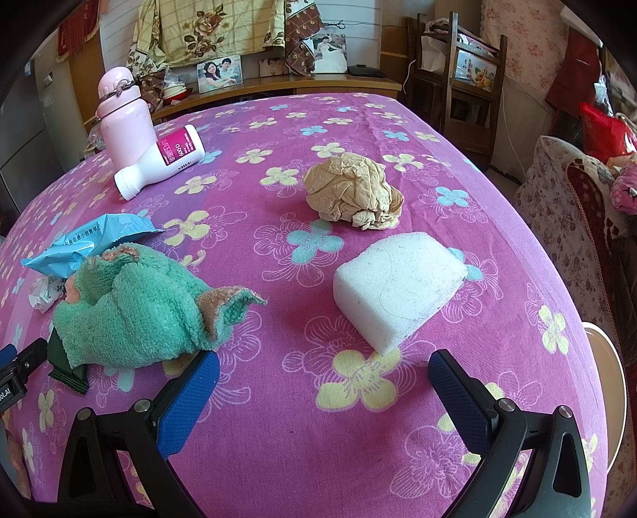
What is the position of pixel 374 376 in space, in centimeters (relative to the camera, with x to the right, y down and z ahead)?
(2.5, 4.4, 10.8)

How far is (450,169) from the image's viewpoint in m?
0.230

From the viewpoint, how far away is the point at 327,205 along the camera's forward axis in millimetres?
151

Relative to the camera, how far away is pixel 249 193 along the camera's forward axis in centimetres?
19.5

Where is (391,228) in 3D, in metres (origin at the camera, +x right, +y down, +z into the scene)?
(0.050, -0.038, 0.166)

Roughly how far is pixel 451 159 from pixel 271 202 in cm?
23.0

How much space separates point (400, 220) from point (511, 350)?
0.120 meters

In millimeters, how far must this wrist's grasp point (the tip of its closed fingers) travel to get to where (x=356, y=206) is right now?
87

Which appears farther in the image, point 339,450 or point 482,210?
point 482,210

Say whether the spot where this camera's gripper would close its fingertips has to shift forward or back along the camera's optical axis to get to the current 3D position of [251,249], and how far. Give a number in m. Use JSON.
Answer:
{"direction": "forward", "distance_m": 0.027}

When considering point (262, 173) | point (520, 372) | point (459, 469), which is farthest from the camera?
point (262, 173)

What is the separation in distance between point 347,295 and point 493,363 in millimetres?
93

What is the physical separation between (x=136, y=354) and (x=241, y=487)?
0.245 ft

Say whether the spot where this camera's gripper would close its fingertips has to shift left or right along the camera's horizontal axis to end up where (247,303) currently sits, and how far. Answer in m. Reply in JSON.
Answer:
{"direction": "left", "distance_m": 0.031}

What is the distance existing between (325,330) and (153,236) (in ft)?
0.538

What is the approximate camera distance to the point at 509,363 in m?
0.105

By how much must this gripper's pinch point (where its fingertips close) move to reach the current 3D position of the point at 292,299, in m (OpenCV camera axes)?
(-0.017, -0.027, 0.004)

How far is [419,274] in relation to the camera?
10.4 cm

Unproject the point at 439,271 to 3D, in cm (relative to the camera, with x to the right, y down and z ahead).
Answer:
(5.6, -0.5, 10.6)

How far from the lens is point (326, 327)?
0.123m

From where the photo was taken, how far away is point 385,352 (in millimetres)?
108

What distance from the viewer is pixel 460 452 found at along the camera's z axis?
81 millimetres

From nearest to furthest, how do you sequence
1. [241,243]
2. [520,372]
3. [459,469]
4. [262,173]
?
[459,469], [520,372], [241,243], [262,173]

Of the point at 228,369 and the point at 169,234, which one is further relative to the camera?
the point at 169,234

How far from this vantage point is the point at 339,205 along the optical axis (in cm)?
14.9

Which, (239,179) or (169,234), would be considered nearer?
(169,234)

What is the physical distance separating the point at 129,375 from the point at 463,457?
18.3 centimetres
